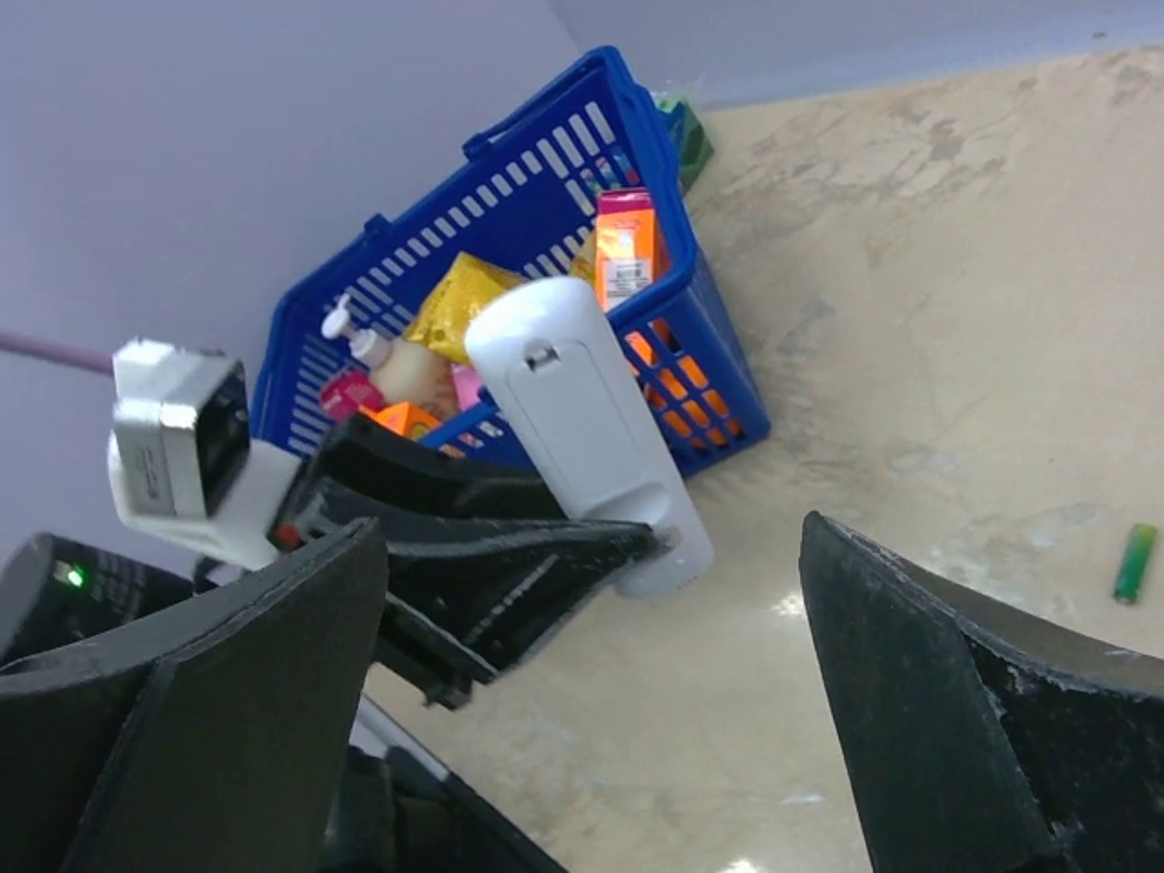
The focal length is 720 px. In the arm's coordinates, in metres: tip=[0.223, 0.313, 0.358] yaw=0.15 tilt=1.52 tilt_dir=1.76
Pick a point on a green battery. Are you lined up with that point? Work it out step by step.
Green battery: pixel (1124, 592)
Spot straight below the gripper: (969, 794)
Gap right in the picture: about 0.103 m
Gap up in the picture: about 0.084 m
Picture right, in the arm's axes = (cos(yaw), sin(yaw)) = (cos(0.15), sin(0.15)) = (0.989, 0.149)
Picture up, in the arm's axes = (-sin(yaw), cos(yaw)) = (-0.149, 0.989)
Move = gap right * picture right + gap up * picture up = 0.103 * (0.989, 0.149) + 0.084 * (-0.149, 0.989) = (0.089, 0.098) m
Goal = tip + move = (0.223, 0.313) + (0.089, 0.098) = (0.312, 0.411) m
Length of the move = sqrt(0.089^2 + 0.098^2) = 0.132 m
Lined up (within 0.02 m)? 0.132 >= 0.02, so no
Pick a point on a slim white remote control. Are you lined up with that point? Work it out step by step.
Slim white remote control: pixel (542, 350)
Spot straight below the gripper: (969, 794)
Gap right in the picture: about -0.029 m
Gap up in the picture: about 0.080 m
Picture right, in the arm's axes = (cos(yaw), sin(yaw)) = (cos(0.15), sin(0.15)) = (0.989, 0.149)
Picture up, in the arm's axes = (-sin(yaw), cos(yaw)) = (-0.149, 0.989)
Move = gap right * picture right + gap up * picture up = -0.029 * (0.989, 0.149) + 0.080 * (-0.149, 0.989) = (-0.041, 0.075) m
Goal = tip + move = (0.223, 0.313) + (-0.041, 0.075) = (0.182, 0.388) m
Length of the move = sqrt((-0.041)^2 + 0.075^2) = 0.085 m
Lined up (within 0.02 m)? 0.085 >= 0.02, so no
